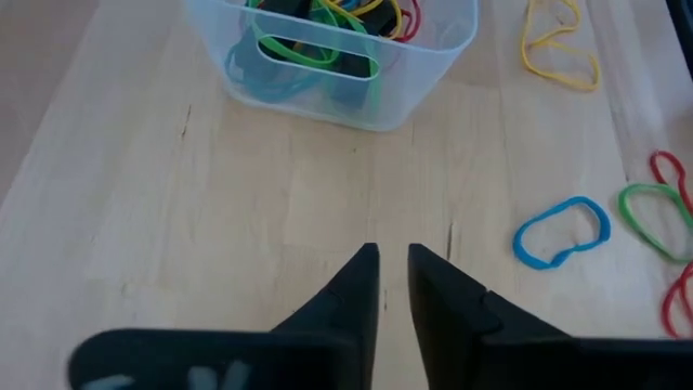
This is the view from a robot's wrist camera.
How much distance separates the camera from pixel (x=533, y=319)? Report lengths in centimeters. Just the number.
Answer:
6.2
Compute the depth of pixel (x=118, y=154) in camera coordinates. Report lengths in centimeters. Just the number.
Answer:
19.4
dist pixel (x=533, y=319) to pixel (x=293, y=204)? Report lengths in centimeters. Just the number.
Answer:
15.4
